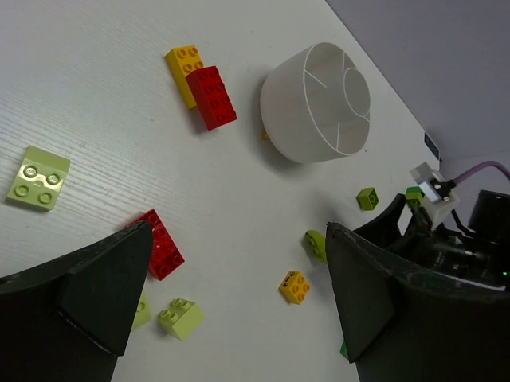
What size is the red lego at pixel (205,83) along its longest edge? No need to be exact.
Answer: Around 6 centimeters
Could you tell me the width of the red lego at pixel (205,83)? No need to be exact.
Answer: Around 4 centimeters
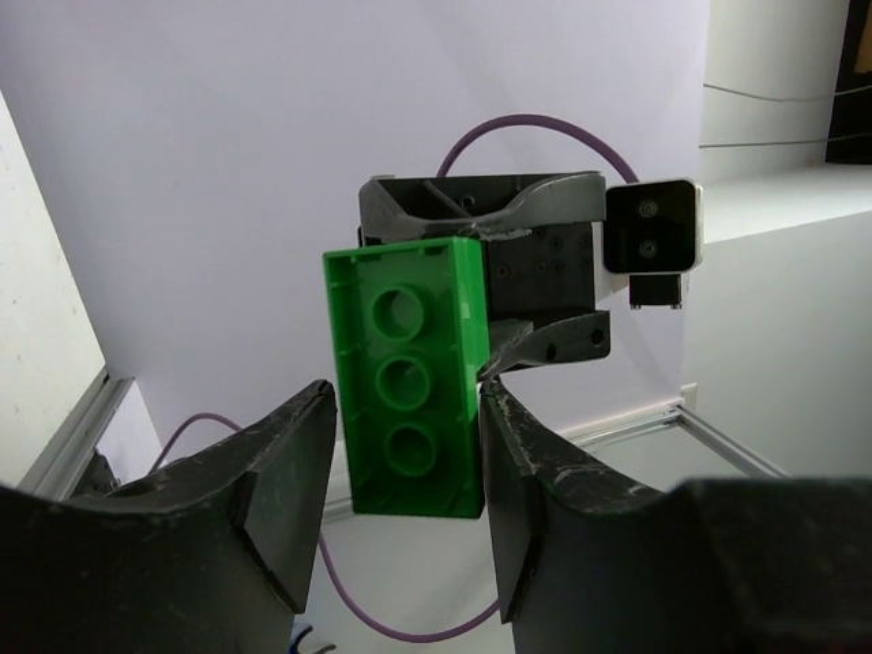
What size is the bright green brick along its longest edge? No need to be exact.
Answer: Around 7 centimeters
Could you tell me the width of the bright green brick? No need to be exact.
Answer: Around 3 centimeters
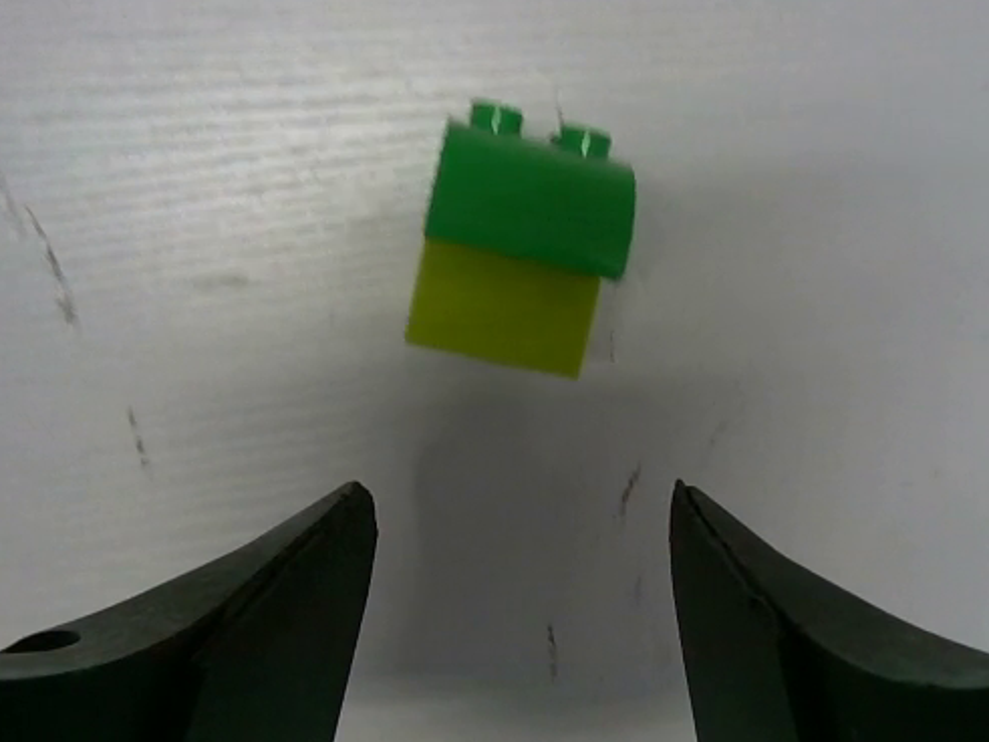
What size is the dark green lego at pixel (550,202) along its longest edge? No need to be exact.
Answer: Around 3 centimeters
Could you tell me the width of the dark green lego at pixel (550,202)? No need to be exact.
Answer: Around 2 centimeters
